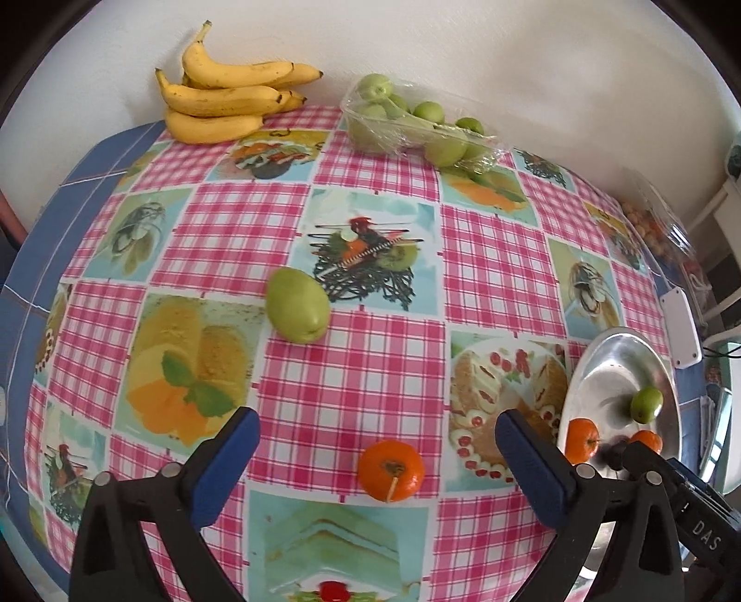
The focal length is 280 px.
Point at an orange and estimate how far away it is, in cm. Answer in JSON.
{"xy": [389, 469], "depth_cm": 13.4}
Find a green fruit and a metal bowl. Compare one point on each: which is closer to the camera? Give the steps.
Green fruit: pixel (297, 304), depth ≈ 15.9 cm
Metal bowl: pixel (618, 362), depth ≈ 20.7 cm
Depths: 15.9 < 20.7
Closer: green fruit
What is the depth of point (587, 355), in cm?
17.4
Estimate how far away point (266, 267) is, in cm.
20.4
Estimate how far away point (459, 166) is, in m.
0.266
